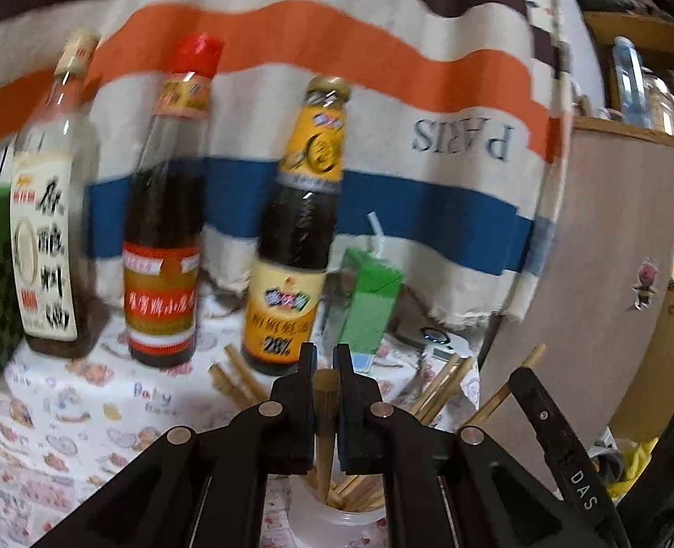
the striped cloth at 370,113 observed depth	239 mm
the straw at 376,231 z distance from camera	294 mm
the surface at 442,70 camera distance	245 mm
